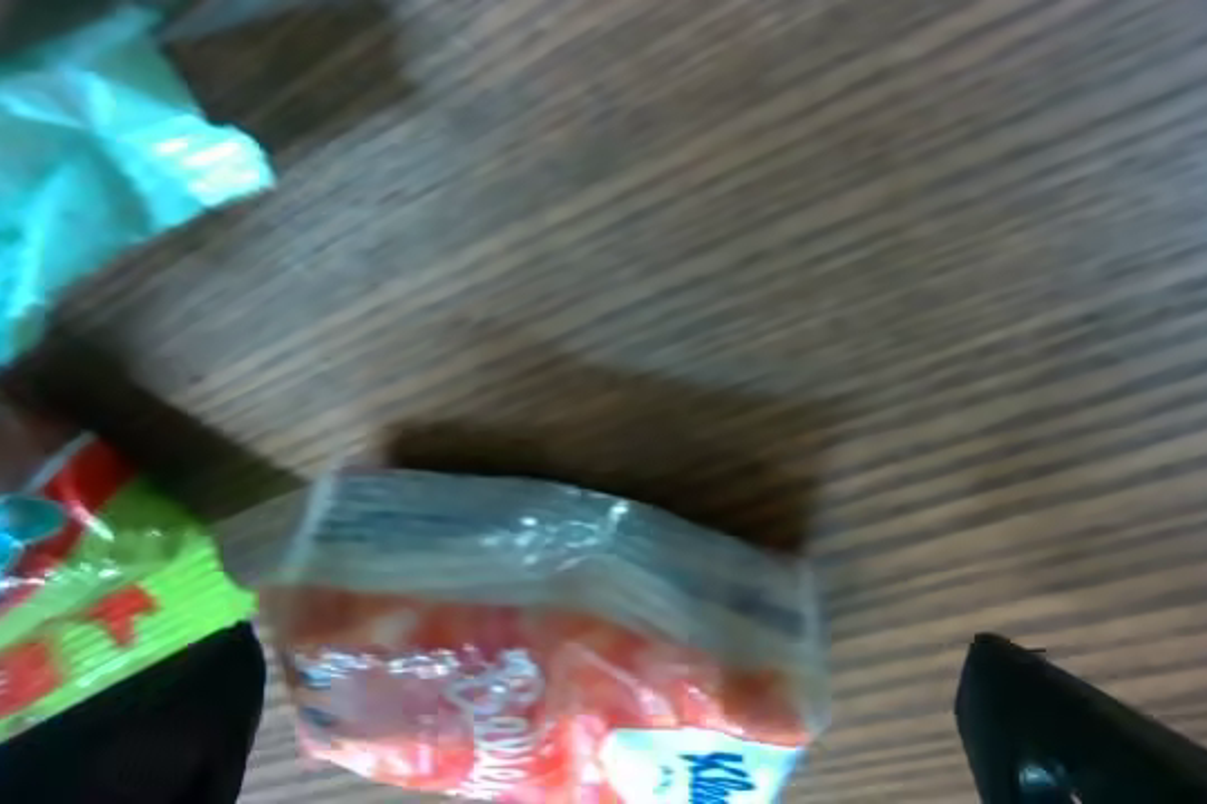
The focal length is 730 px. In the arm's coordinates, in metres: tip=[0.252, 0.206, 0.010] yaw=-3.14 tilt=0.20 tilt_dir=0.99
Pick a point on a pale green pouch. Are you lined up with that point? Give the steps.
Pale green pouch: at (68, 157)
Going straight down, the gripper lands at: (608, 665)
Offset right in the picture: about -0.049 m
Offset up in the picture: about 0.063 m
Picture right, in the arm's axes = (cos(yaw), sin(yaw)) = (cos(-3.14), sin(-3.14)) = (-1.000, -0.002)
Picture up, in the arm's axes = (-sin(yaw), cos(yaw)) = (0.002, -1.000)
Move = offset right * picture right + offset up * picture up = -0.049 * (-1.000, -0.002) + 0.063 * (0.002, -1.000) = (0.049, -0.063) m
New position = tip + move = (0.252, 0.206) + (0.049, -0.063) = (0.301, 0.143) m
Length of the move = sqrt(0.049^2 + (-0.063)^2) = 0.080 m
Lined up (within 0.02 m)? 0.080 >= 0.02, so no
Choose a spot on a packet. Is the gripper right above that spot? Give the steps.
Packet: at (550, 648)
Going straight down, the gripper lands at: (608, 665)
Offset right in the picture: about -0.007 m
Offset up in the picture: about 0.007 m
Picture right, in the arm's axes = (cos(yaw), sin(yaw)) = (cos(-3.14), sin(-3.14)) = (-1.000, -0.002)
Picture up, in the arm's axes = (-sin(yaw), cos(yaw)) = (0.002, -1.000)
Move = offset right * picture right + offset up * picture up = -0.007 * (-1.000, -0.002) + 0.007 * (0.002, -1.000) = (0.007, -0.007) m
New position = tip + move = (0.252, 0.206) + (0.007, -0.007) = (0.259, 0.199) m
Length of the move = sqrt(0.007^2 + (-0.007)^2) = 0.010 m
Lined up (within 0.02 m)? 0.010 < 0.02, so yes
